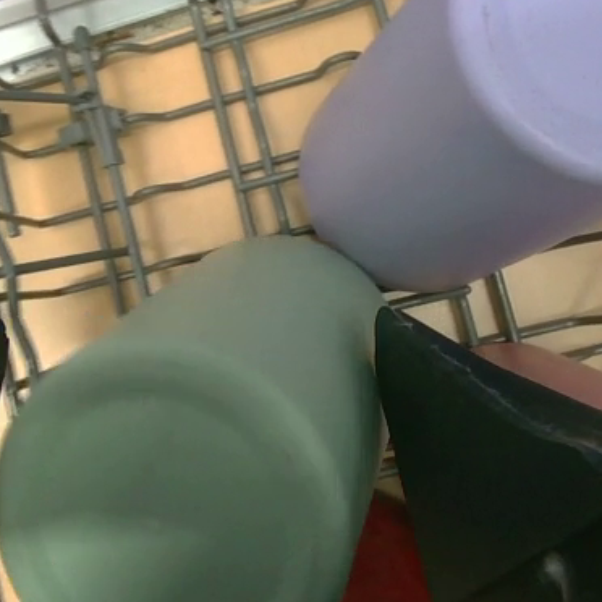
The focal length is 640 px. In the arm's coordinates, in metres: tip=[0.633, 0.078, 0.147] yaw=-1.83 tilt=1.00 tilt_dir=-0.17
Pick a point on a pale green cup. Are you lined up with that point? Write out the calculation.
Pale green cup: pixel (191, 452)
Going straight down, the gripper lands at: (188, 328)
Offset right in the picture ≈ 0.009 m
Offset up in the picture ≈ -0.018 m
Picture right, in the arm's axes = (cos(yaw), sin(yaw)) = (cos(-1.83), sin(-1.83)) = (-0.256, -0.967)
Picture up, in the arm's axes = (-sin(yaw), cos(yaw)) = (0.967, -0.256)
Move = offset right × picture right + offset up × picture up = 0.009 × (-0.256, -0.967) + (-0.018) × (0.967, -0.256) = (-0.020, -0.004) m
Target = tip + move = (0.633, 0.078) + (-0.020, -0.004) = (0.613, 0.074) m
Distance to move = √((-0.020)² + (-0.004)²) = 0.02040 m
Lined up (within 0.02 m)? 0.02040 ≥ 0.02, so no
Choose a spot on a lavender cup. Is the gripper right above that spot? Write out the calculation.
Lavender cup: pixel (515, 63)
Going straight down, the gripper lands at: (188, 328)
Offset right in the picture ≈ 0.063 m
Offset up in the picture ≈ 0.044 m
Picture right, in the arm's axes = (cos(yaw), sin(yaw)) = (cos(-1.83), sin(-1.83)) = (-0.256, -0.967)
Picture up, in the arm's axes = (-sin(yaw), cos(yaw)) = (0.967, -0.256)
Move = offset right × picture right + offset up × picture up = 0.063 × (-0.256, -0.967) + 0.044 × (0.967, -0.256) = (0.026, -0.072) m
Target = tip + move = (0.633, 0.078) + (0.026, -0.072) = (0.659, 0.006) m
Distance to move = √(0.026² + (-0.072)²) = 0.077 m
Lined up (within 0.02 m)? 0.077 ≥ 0.02, so no
